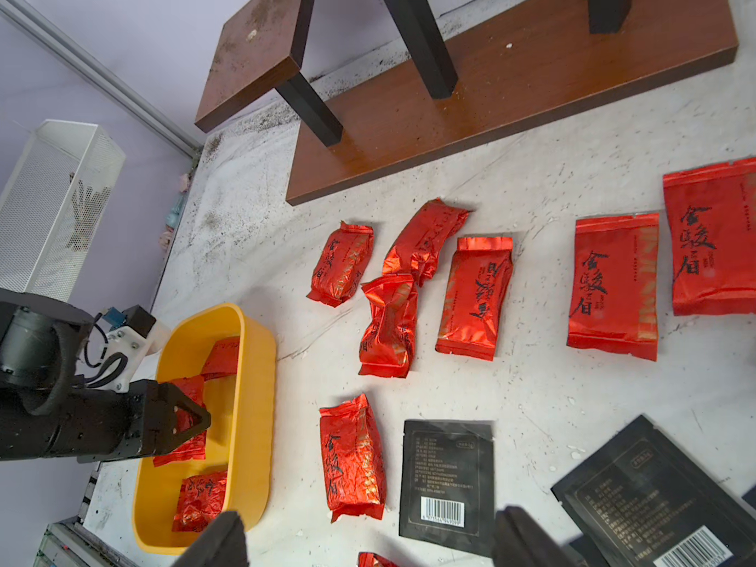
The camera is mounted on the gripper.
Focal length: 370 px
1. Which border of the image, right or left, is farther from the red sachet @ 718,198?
left
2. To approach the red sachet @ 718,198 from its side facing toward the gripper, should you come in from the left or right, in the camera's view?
left
